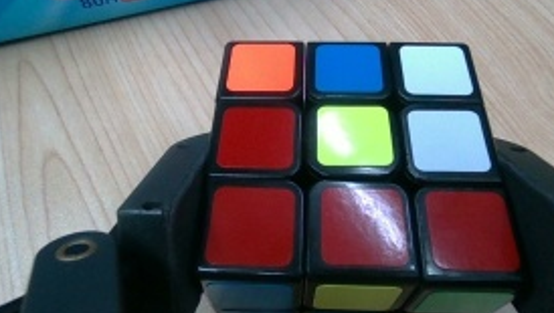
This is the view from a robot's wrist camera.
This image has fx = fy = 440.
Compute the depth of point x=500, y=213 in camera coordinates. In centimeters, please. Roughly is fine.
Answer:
7 cm
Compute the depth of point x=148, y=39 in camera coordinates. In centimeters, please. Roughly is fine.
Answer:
18 cm
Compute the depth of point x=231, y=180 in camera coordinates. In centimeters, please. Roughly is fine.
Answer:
7 cm
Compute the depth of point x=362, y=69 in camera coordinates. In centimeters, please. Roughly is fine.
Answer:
8 cm
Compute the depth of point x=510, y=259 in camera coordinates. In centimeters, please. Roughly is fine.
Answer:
7 cm
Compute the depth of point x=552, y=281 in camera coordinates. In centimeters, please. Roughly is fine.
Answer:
6 cm
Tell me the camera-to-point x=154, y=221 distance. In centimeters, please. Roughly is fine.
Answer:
6 cm
